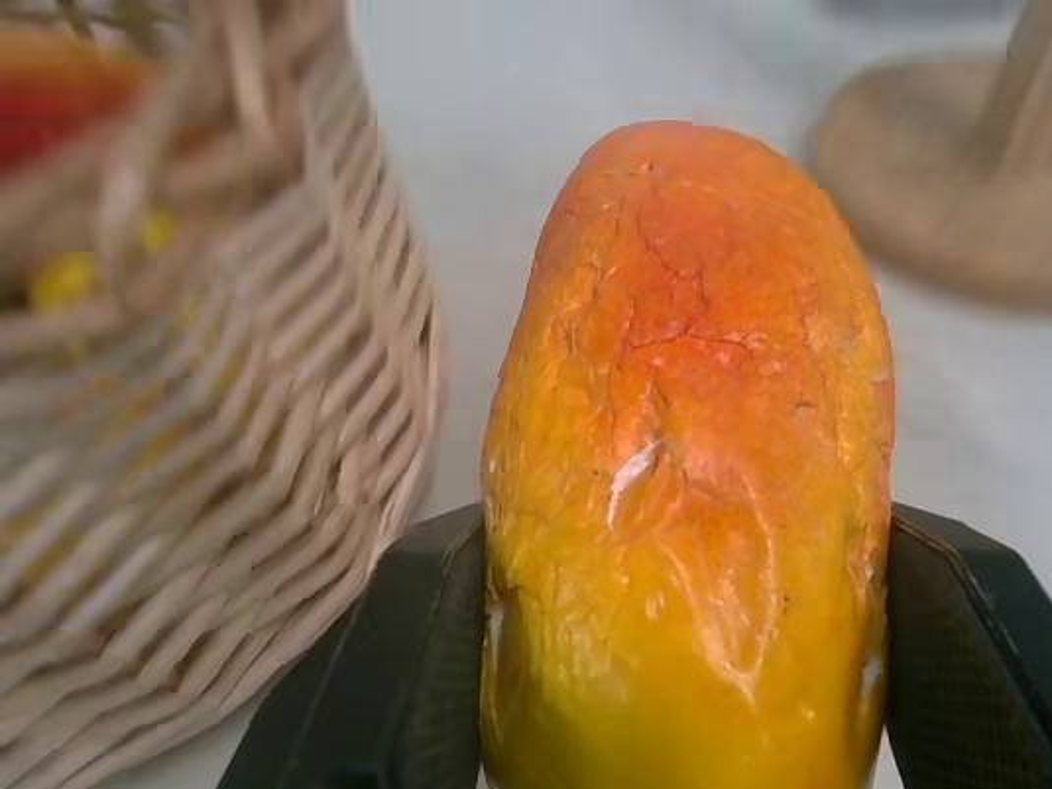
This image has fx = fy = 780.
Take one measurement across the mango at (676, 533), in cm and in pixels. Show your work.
Actual span ≈ 4.0 cm
Endpoints: (486, 526), (886, 542)
Span in pixels = √((886 − 486)² + (542 − 526)²) = 400 px
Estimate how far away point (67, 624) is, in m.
0.108
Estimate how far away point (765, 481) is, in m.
0.072
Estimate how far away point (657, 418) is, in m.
0.075
